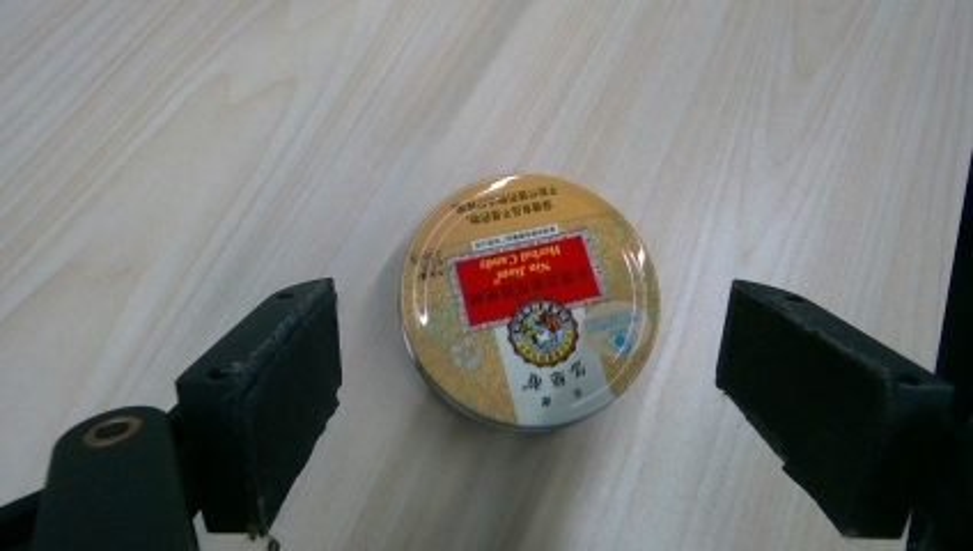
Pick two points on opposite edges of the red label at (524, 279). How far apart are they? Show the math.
Physical span ≈ 3.6 cm
Edge pixels: (463, 294), (590, 264)
Span in the image = √((590 − 463)² + (294 − 264)²) = 130 px
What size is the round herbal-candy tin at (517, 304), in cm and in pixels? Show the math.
Physical span ≈ 6.9 cm
Edge pixels: (404, 323), (656, 281)
Span in the image = √((656 − 404)² + (323 − 281)²) = 255 px
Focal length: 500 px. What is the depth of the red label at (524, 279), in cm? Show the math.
Distance = focal length × physical span ÷ span in the image = 500 × 3.6 ÷ 130 = 13.8 cm
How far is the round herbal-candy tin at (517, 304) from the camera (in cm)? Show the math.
Distance = focal length × physical span ÷ span in the image = 500 × 6.9 ÷ 255 = 13.5 cm
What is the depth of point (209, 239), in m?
0.155
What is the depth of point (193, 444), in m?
0.064
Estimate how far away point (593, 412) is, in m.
0.125
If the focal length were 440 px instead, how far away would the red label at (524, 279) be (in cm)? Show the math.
Distance = focal length × physical span ÷ span in the image = 440 × 3.6 ÷ 130 = 12.2 cm
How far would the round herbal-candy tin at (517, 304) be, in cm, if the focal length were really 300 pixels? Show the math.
Distance = focal length × physical span ÷ span in the image = 300 × 6.9 ÷ 255 = 8.1 cm
